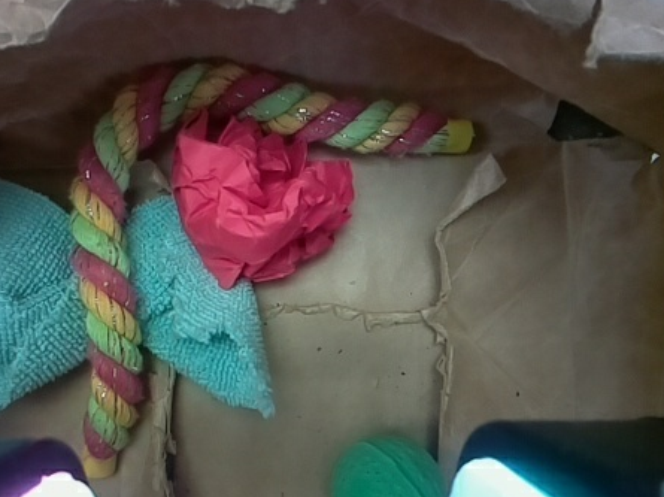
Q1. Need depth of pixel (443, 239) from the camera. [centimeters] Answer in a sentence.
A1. Seen from the camera, pixel (443, 239) lies at a depth of 19.2cm.

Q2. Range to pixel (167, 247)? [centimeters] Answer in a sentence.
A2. Relative to the camera, pixel (167, 247) sits at a depth of 16.0cm.

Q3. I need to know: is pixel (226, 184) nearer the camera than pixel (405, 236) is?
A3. yes

